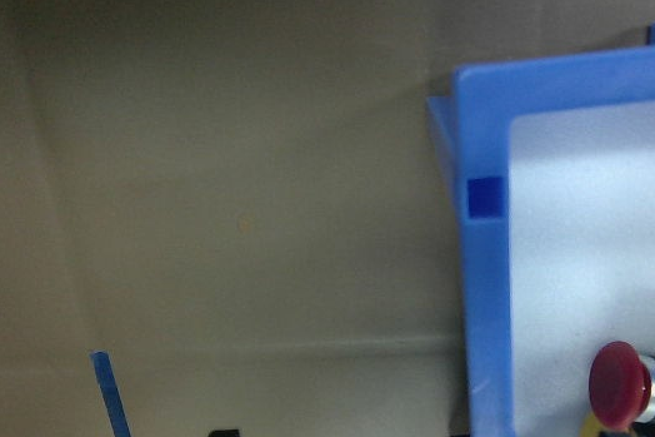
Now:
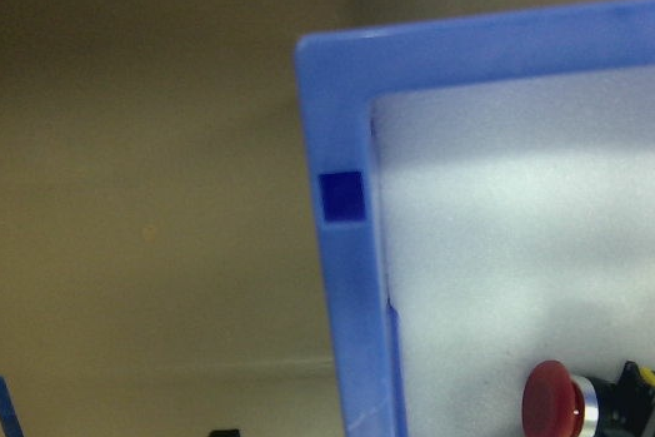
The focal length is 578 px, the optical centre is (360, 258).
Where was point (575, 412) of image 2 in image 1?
[643, 389]
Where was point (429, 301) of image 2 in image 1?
hidden
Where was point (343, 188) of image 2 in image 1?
[483, 190]
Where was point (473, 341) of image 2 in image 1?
[544, 323]
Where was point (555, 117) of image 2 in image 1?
[629, 118]
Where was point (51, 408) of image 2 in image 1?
[149, 381]
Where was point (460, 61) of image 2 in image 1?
[594, 88]
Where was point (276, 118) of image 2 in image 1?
[366, 118]
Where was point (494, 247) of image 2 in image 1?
[567, 237]
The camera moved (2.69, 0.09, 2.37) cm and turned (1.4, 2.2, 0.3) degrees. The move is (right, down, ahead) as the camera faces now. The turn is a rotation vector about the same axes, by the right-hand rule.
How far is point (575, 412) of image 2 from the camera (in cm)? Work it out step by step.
In image 1: (643, 389)
Lens distortion: small
With the camera's turn undone = (643, 389) rotated by (-1.4, -2.2, -0.3) degrees = (618, 400)
Parallax in x = 618 − 575 = 43 px
Pixels from centre = 618 − 360 = 258 px
Depth = (focal length × move right − pixels from centre × move ahead) ÷ parallax = (578 × 2.69 − 258 × 2.37) ÷ 43 = (1554.82 − 611.46) ÷ 43 = 943.36 ÷ 43 = 21.9 cm
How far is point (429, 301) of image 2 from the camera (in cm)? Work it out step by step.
In image 1: hidden, so can't triangulate
Estimated depth ≈ 24.0 cm
